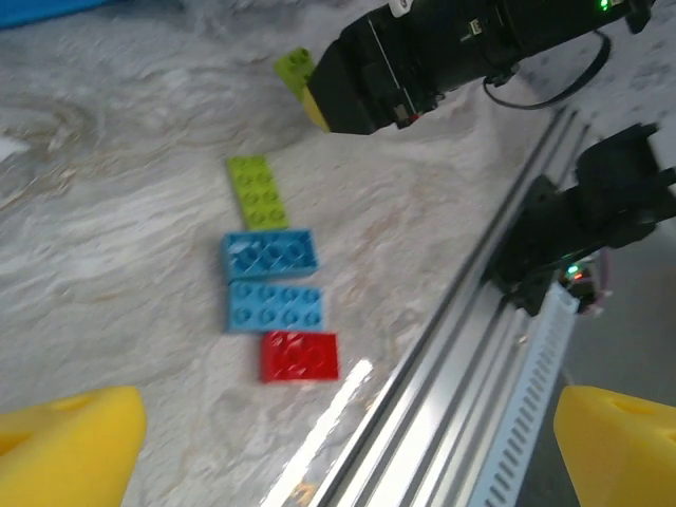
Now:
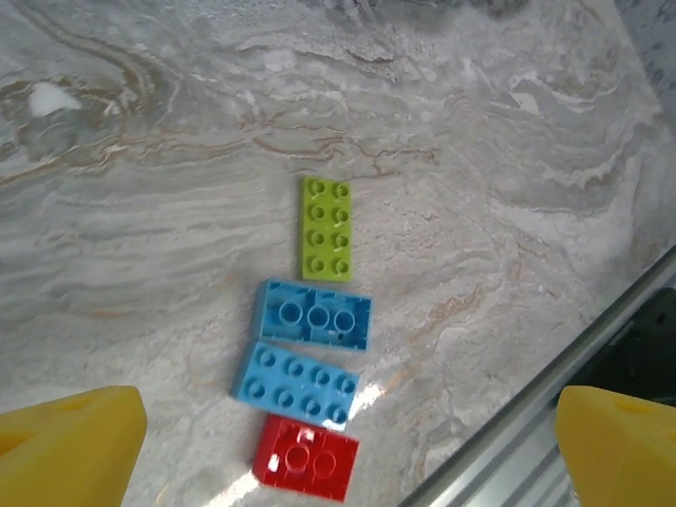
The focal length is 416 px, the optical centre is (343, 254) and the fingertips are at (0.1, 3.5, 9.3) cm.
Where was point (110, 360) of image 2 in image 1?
[121, 330]
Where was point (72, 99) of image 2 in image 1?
[19, 145]
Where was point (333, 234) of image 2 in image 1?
[264, 193]
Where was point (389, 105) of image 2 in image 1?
[275, 92]
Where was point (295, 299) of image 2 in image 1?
[250, 245]
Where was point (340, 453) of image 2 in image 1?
[325, 345]
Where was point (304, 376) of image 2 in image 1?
[277, 297]
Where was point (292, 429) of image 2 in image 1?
[281, 339]
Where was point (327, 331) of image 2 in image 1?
[283, 260]
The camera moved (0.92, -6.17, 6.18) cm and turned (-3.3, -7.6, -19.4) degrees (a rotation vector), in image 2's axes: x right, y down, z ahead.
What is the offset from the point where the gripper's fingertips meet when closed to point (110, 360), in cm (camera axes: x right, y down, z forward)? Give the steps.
Match in image 1: (121, 330)
Lens distortion: small
Corrected for the turn = (121, 330) rotated by (3.3, 7.6, 19.4) degrees = (180, 238)
Shift in y = 238 − 360 = -122 px
Pixels from centre = 238 − 254 = -16 px
Depth = (focal length × move down − pixels from centre × move ahead) / shift = (416 × (-6.17) − (-16) × 6.18) / (-122) = (-2566.72 − (-98.88)) / (-122) = -2467.84 / (-122) = 20.2 cm
Right of the camera = (x − centre x) × depth / focal length = (110 − 343) × 20.2 / 416 = -11.3 cm
Down from the camera = (y − centre y) × depth / focal length = (360 − 254) × 20.2 / 416 = 5.1 cm
From the fingertips = (right, down, depth) − fingertips = (-11.3, 5.1, 20.2) − (0.1, 3.5, 9.3) = (-11.4, 1.6, 10.9) cm
Would closing now pinch that exact spot? no
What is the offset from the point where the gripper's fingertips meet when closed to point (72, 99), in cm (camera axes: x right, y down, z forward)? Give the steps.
Match in image 1: (19, 145)
Lens distortion: small
Corrected for the turn = (19, 145) rotated by (3.3, 7.6, 19.4) degrees = (146, 42)
Shift in x = 146 − 72 = 74 px
Pixels from centre = 146 − 343 = -197 px
Depth = (focal length × move right − pixels from centre × move ahead) / shift = (416 × 0.92 − (-197) × 6.18) / 74 = (382.72 − (-1217.46)) / 74 = 1600.18 / 74 = 21.6 cm
Right of the camera ≈ -14.3 cm
Down from the camera ≈ -8.1 cm
From the fingertips = (right, down, depth) − fingertips = (-14.3, -8.1, 21.6) − (0.1, 3.5, 9.3) = (-14.4, -11.6, 12.3) cm
Would closing now pinch that exact spot? no
